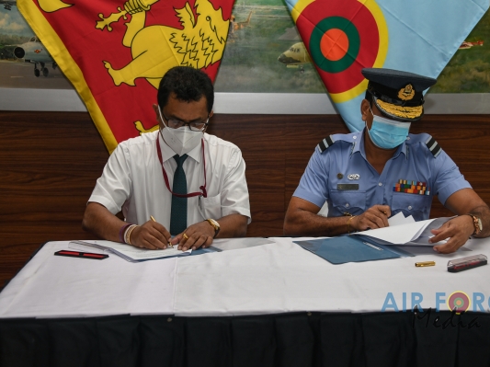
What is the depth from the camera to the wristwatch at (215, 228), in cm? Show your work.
Edges: (207, 218), (216, 236)
Actual span across the line of sight ≈ 6.2 cm
Apparent span = √((216 - 207)² + (236 - 218)²) = 20 px
Focal length ≈ 860 px
Distance from the camera = focal length × actual span / apparent span = 860 × 6.2 / 20 = 266.6 cm
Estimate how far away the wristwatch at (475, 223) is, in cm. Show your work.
Edges: (471, 213), (475, 235)
Actual span across the line of sight ≈ 6.9 cm
Apparent span = √((475 - 471)² + (235 - 213)²) = 22 px
Distance from the camera = focal length × actual span / apparent span = 860 × 6.9 / 22 = 269.7 cm
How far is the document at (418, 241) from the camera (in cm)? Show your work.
Edges: (359, 233), (452, 218)
Actual span across the line of sight ≈ 29.7 cm
Apparent span = √((452 - 359)² + (233 - 218)²) = 94 px
Distance from the camera = focal length × actual span / apparent span = 860 × 29.7 / 94 = 271.7 cm
